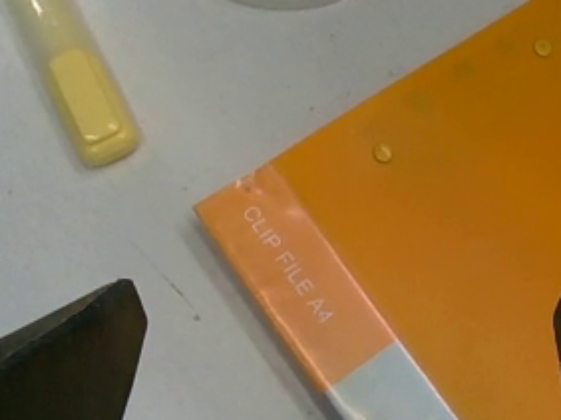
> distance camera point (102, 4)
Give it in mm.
347
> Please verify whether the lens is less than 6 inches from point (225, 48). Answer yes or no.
no
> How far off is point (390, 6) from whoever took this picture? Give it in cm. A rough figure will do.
34
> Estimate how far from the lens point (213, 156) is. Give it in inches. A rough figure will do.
13
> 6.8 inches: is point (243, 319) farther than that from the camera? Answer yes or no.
yes
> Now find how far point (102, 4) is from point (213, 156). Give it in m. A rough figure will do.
0.09
